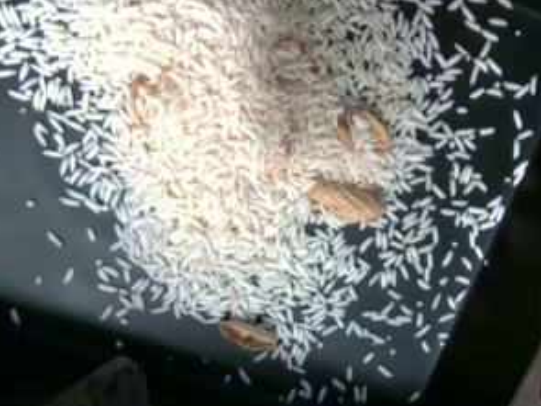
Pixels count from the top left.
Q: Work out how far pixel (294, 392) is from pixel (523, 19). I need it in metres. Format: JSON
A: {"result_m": 0.158}
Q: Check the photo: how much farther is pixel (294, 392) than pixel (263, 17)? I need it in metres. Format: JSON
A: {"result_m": 0.040}
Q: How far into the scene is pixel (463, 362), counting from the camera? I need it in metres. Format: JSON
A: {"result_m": 0.217}
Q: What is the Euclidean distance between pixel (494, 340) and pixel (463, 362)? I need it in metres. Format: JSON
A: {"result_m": 0.019}
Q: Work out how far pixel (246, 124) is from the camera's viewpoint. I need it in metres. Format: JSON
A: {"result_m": 0.196}
